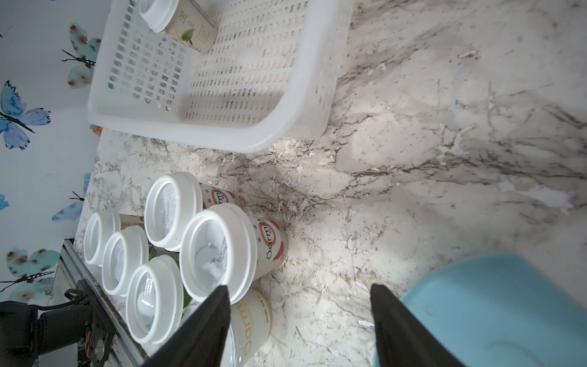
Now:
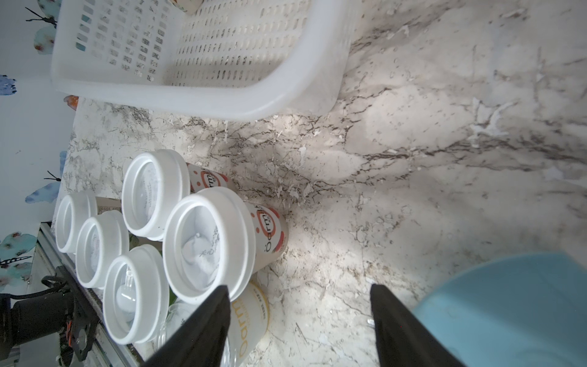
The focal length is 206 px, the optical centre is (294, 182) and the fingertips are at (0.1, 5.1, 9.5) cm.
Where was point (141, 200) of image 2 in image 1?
[161, 216]
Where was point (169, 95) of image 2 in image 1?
[186, 132]
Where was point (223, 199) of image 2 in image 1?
[230, 213]
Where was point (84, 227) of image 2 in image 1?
[110, 240]
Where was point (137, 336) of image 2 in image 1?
[155, 337]
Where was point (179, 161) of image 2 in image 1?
[194, 182]
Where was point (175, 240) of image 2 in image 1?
[190, 250]
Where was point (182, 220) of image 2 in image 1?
[196, 232]
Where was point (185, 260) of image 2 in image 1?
[198, 267]
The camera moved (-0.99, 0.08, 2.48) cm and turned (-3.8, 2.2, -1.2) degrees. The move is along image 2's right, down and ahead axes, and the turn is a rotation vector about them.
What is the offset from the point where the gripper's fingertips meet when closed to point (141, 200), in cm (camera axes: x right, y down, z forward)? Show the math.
Same point in image 1: (161, 216)
Lens distortion: small
With the camera's turn undone = (161, 216) rotated by (3.8, -2.2, 1.2) degrees = (150, 200)
Parallax in x = 150 - 141 = 9 px, too small to triangulate
Depth by eye ≈ 17.5 cm
Right of the camera = (x - centre x) × depth / focal length = (141 - 294) × 17.5 / 206 = -13.0 cm
Down from the camera = (y - centre y) × depth / focal length = (200 - 182) × 17.5 / 206 = 1.5 cm
From the fingertips = (right, down, depth) - fingertips = (-13.0, 1.5, 17.5) - (0.1, 5.1, 9.5) = (-13.1, -3.6, 8.0) cm
Between the fingers? no
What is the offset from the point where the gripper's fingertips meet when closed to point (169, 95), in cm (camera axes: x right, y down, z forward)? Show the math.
Same point in image 1: (186, 132)
Lens distortion: small, but non-square pixels can throw off triangulation
Depth by eye ≈ 11.0 cm
Right of the camera ≈ -6.7 cm
Down from the camera ≈ -4.3 cm
From the fingertips = (right, down, depth) - fingertips = (-6.7, -4.3, 11.0) - (0.1, 5.1, 9.5) = (-6.8, -9.4, 1.5) cm
Between the fingers? no
